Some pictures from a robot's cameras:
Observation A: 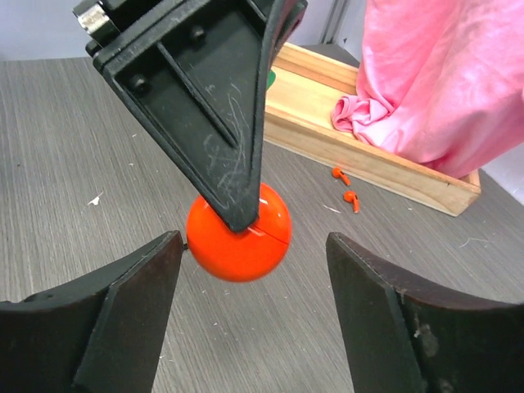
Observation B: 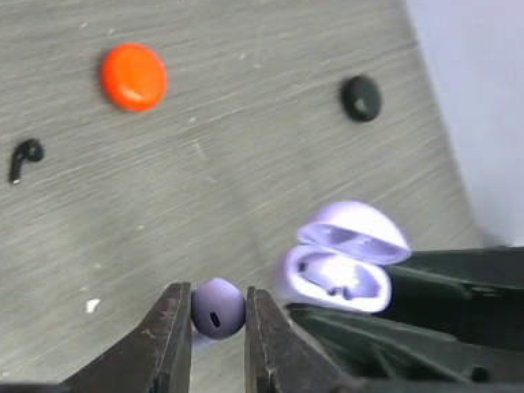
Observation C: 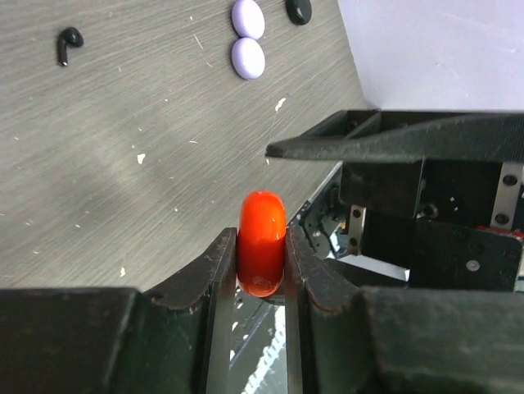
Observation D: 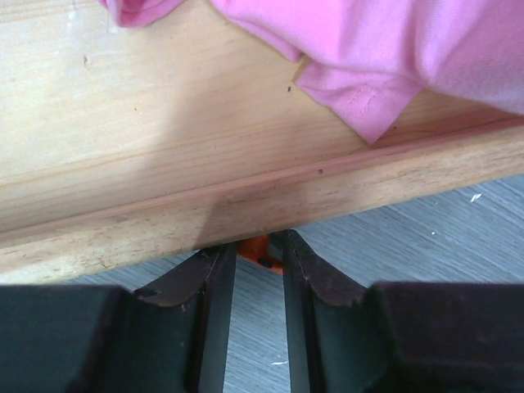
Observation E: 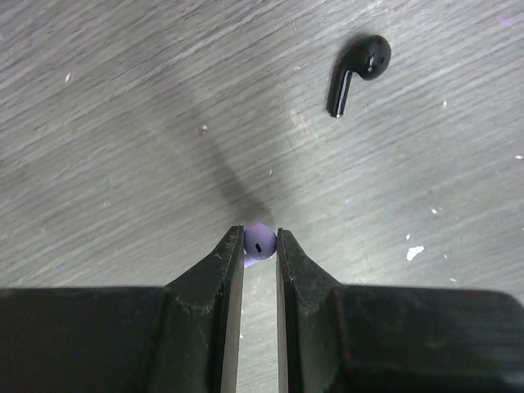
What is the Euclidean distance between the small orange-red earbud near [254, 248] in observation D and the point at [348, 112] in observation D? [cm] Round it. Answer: 7 cm
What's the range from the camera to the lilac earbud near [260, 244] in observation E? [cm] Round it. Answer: 14 cm
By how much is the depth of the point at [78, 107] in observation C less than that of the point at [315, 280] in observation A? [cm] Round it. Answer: 9 cm
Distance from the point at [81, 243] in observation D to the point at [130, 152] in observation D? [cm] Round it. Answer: 6 cm
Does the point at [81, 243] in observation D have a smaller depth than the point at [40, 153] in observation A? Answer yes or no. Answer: Yes
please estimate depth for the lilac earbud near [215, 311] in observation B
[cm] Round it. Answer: 14 cm
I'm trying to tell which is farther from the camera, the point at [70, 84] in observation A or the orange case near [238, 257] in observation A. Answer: The point at [70, 84] in observation A
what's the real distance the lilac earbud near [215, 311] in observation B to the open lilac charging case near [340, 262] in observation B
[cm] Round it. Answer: 8 cm
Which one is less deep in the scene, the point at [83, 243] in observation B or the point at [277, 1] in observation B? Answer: The point at [83, 243] in observation B
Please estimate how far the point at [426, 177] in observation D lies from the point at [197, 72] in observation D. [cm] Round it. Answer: 10 cm
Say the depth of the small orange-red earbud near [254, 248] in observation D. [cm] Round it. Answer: 14 cm
